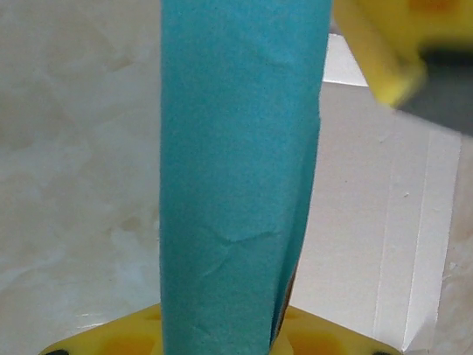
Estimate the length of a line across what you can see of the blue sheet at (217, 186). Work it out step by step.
Real size ≈ 2.5 cm
Opposite edges: (161, 186), (311, 187)
Apparent size = √((311 − 161)² + (187 − 186)²) = 150 px
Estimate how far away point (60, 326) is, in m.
0.165
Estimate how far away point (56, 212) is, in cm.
15.7
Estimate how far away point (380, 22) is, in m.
0.072
